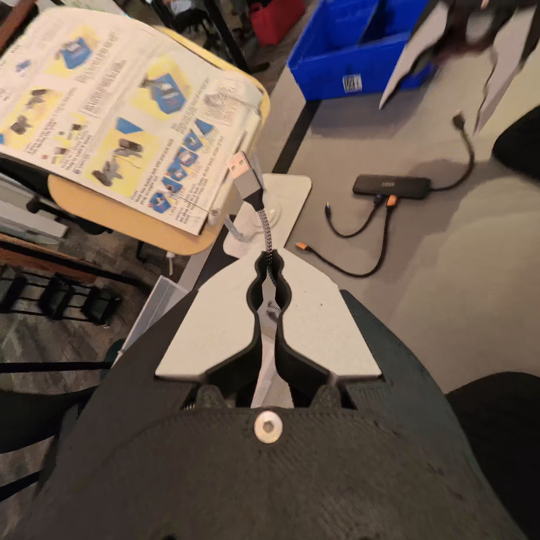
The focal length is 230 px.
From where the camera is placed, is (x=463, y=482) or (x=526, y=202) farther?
(x=526, y=202)

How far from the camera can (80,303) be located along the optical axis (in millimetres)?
2360

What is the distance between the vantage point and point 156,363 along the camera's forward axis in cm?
6.6

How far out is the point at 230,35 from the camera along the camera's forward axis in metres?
2.02

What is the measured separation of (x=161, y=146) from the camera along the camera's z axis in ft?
1.15

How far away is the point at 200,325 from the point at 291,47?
2838mm

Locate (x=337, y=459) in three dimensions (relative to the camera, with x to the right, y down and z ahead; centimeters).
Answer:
(1.3, 3.7, 4.4)

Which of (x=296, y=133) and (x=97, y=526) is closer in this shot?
(x=97, y=526)

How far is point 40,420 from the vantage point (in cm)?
92.5

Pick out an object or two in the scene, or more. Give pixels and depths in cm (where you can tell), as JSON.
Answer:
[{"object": "hub", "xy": [391, 187], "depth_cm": 40.0}, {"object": "blue bin", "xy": [350, 52], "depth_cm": 43.5}, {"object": "instruction sheet", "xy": [117, 111], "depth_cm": 33.8}, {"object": "grey braided cable", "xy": [266, 231]}]

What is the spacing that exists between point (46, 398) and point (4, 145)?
0.99m

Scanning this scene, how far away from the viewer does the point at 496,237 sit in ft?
1.04

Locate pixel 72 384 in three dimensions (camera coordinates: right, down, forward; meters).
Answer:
(-1.702, 0.988, 1.948)

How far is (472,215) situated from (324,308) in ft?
1.28

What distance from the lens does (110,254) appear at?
7.748 ft

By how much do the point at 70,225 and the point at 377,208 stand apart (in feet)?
13.51

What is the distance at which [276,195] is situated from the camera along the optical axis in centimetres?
53.4

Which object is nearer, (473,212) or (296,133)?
(473,212)
